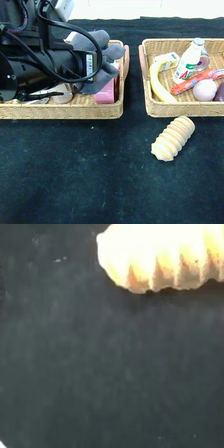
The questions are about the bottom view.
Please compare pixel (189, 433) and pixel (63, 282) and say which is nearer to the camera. pixel (189, 433)
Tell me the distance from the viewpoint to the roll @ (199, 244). 29.8 cm
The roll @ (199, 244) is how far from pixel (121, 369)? 10.3 cm
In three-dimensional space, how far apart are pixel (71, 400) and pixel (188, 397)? 8.1 cm
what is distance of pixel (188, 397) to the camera 29.5 cm
